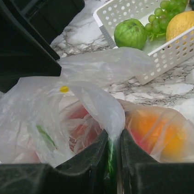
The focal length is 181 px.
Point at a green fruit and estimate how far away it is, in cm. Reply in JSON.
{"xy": [129, 32], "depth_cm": 37.1}
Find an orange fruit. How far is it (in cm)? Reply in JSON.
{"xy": [158, 127], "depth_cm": 28.8}
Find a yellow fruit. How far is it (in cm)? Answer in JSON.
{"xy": [183, 23], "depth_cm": 33.1}
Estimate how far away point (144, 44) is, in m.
0.404
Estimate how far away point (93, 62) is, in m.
0.196
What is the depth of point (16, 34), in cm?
15.7
